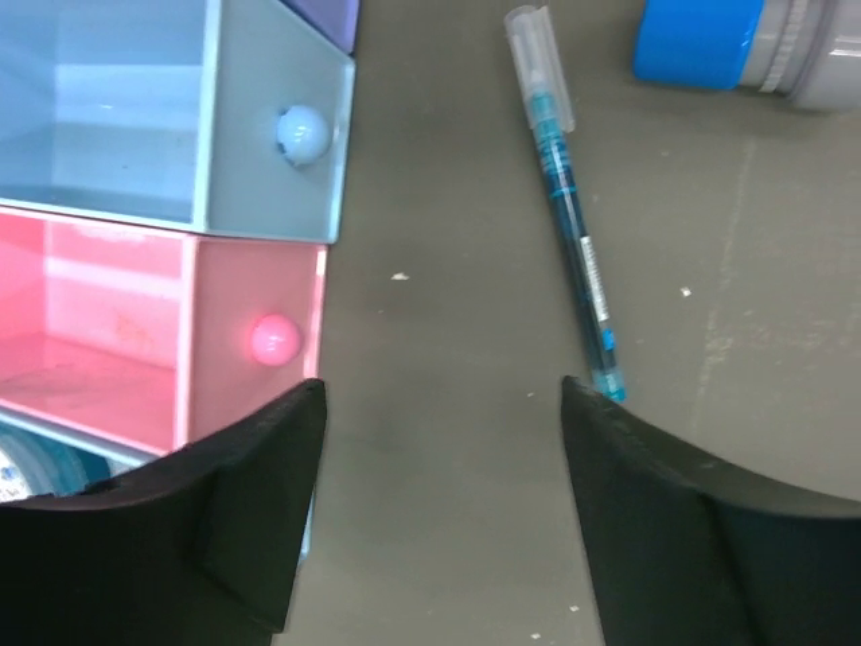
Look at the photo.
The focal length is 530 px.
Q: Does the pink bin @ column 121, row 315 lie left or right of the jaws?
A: Should be left.
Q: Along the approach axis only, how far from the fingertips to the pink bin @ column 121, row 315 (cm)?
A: 8.7 cm more.
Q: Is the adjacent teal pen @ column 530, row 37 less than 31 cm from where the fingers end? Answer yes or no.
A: yes
